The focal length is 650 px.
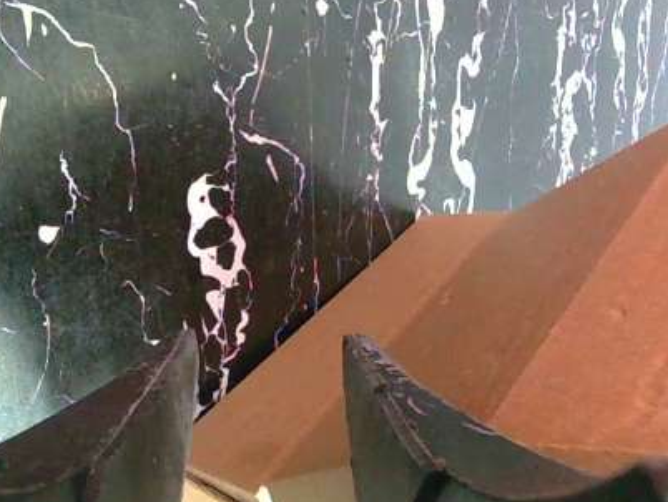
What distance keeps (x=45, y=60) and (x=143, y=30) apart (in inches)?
1.32

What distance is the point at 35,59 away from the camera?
0.17 meters

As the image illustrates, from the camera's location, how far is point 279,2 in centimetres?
23.2

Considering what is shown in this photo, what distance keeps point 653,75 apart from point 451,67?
324 mm

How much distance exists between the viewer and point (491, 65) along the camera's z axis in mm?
355

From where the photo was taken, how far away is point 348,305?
0.889 feet

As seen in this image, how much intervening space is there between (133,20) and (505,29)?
235mm

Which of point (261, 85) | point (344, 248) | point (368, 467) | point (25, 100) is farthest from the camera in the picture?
point (344, 248)

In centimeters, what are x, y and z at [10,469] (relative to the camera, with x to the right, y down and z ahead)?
(-3.4, 2.3, 6.4)

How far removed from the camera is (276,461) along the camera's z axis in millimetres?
198

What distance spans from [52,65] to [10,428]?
0.343 feet

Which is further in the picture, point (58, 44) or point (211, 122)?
point (211, 122)

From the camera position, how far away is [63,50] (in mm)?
174

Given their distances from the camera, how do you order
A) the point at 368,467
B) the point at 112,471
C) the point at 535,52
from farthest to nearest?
the point at 535,52, the point at 368,467, the point at 112,471

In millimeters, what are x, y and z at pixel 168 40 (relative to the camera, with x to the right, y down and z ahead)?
(-52, -66, 199)

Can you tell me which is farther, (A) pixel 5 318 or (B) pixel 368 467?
(A) pixel 5 318

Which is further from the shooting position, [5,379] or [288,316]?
[288,316]

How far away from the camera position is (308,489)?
0.20m

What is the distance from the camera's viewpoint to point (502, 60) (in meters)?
0.36

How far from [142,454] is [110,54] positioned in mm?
138

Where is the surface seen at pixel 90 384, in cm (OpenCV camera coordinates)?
(-7.7, 4.2, 19.9)

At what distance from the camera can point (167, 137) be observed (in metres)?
0.20

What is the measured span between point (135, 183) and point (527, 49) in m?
0.27
